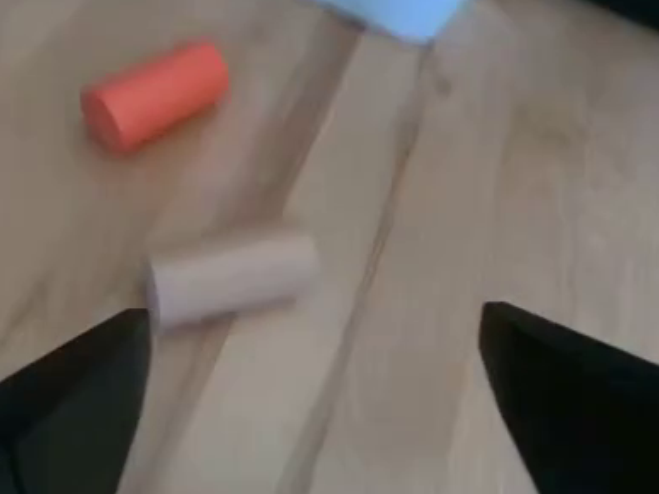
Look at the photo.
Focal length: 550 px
If the image is split into two equal columns numbered 0 and 1 from the right, which holds the orange cylinder near (162, 91), column 1 or column 0?
column 1
Which half of the picture would contain the orange cylinder near (162, 91), right or left, after a flip that keeps the left and right edges where they are?
left
